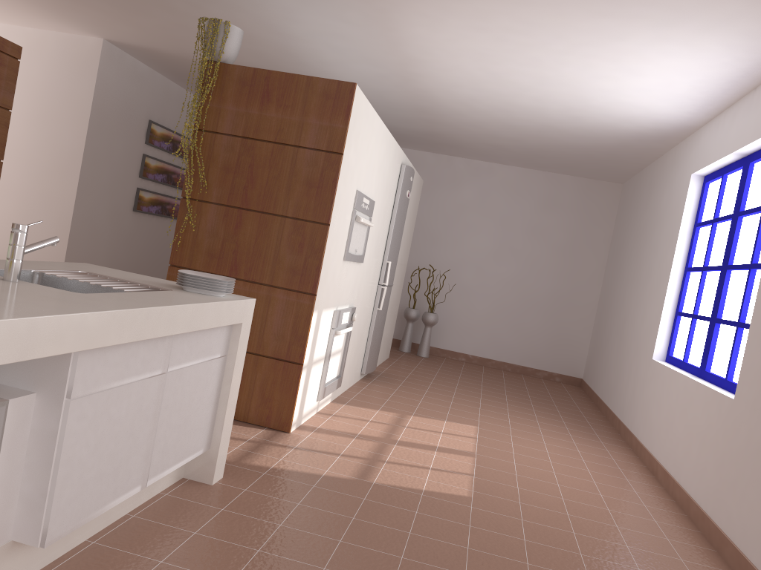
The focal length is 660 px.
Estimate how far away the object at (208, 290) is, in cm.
269.1
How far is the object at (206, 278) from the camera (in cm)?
269.0
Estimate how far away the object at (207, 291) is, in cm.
269.1
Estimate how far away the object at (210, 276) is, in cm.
268.9
